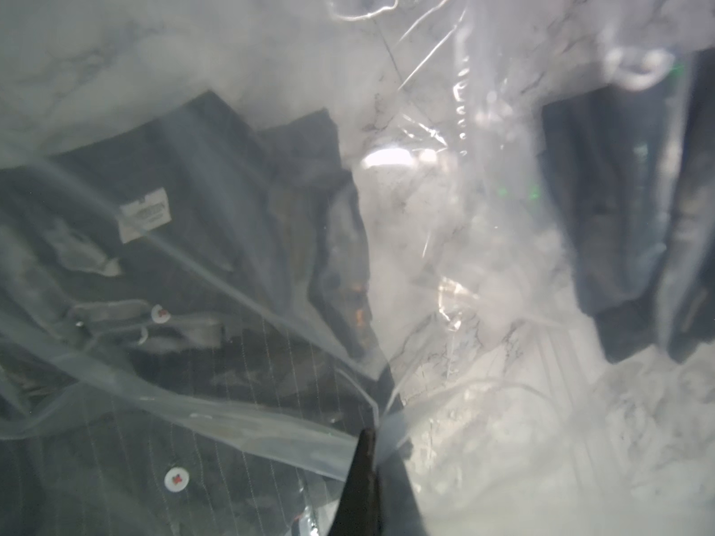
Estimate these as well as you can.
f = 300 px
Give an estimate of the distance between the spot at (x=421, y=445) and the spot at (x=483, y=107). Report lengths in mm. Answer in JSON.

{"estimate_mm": 265}

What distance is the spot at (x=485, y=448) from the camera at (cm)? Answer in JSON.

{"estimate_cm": 24.9}

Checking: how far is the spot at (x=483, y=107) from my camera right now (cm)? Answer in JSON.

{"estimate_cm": 24.5}

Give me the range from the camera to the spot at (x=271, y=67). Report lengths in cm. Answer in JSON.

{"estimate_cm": 22.0}

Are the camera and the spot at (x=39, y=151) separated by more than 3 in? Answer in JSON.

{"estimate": true}

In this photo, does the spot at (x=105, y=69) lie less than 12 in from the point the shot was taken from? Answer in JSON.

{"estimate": true}

